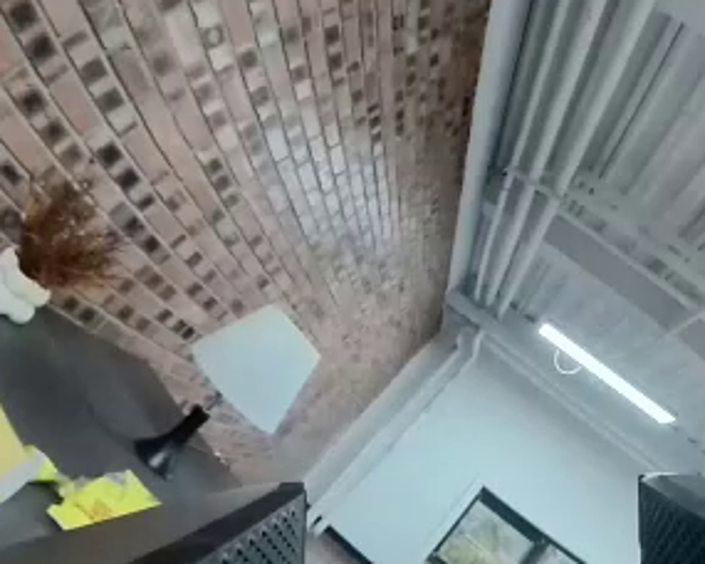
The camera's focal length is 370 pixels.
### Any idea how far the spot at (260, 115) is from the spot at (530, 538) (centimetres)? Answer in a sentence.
A straight line from the spot at (260, 115) to the spot at (530, 538) would be 390.6 cm long.

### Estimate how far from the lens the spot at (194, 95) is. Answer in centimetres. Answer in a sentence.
Measured from the camera, the spot at (194, 95) is 81.5 cm away.

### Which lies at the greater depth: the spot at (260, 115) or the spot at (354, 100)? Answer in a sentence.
Out of the spot at (260, 115) and the spot at (354, 100), the one further from the camera is the spot at (354, 100).

